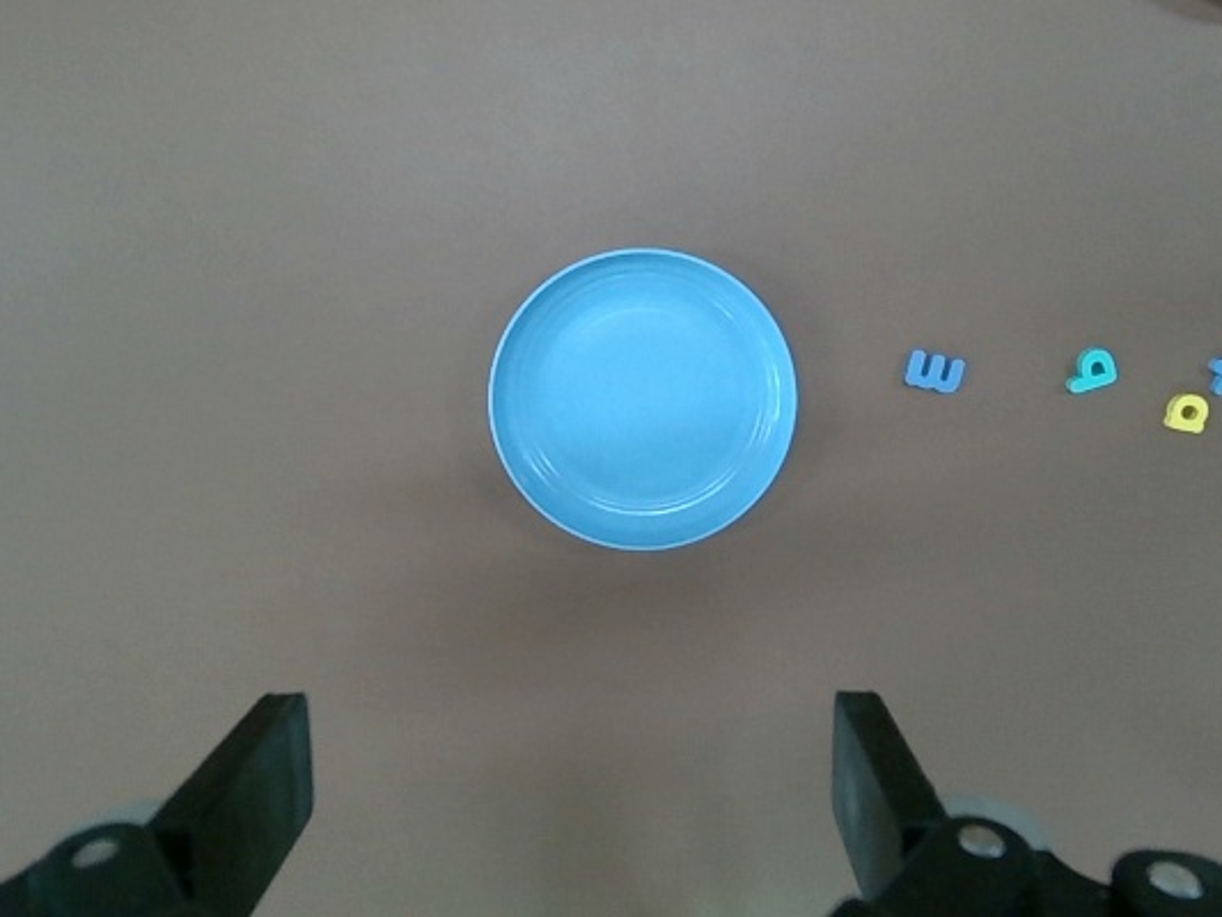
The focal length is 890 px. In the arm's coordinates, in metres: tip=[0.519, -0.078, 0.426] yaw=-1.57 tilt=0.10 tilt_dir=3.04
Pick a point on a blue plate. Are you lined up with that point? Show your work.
Blue plate: at (640, 372)
Going straight down, the gripper lands at: (621, 352)
Offset right in the picture ~ 0.012 m
Offset up in the picture ~ -0.014 m
Picture right, in the arm's axes = (cos(yaw), sin(yaw)) = (cos(-1.57), sin(-1.57)) = (0.001, -1.000)
Picture up, in the arm's axes = (-sin(yaw), cos(yaw)) = (1.000, 0.001)
Move = offset right * picture right + offset up * picture up = 0.012 * (0.001, -1.000) + (-0.014) * (1.000, 0.001) = (-0.014, -0.012) m
New position = tip + move = (0.519, -0.078) + (-0.014, -0.012) = (0.505, -0.090) m
Distance to move = sqrt((-0.014)**2 + (-0.012)**2) = 0.018 m
Lined up (within 0.02 m)? 0.018 < 0.02, so yes
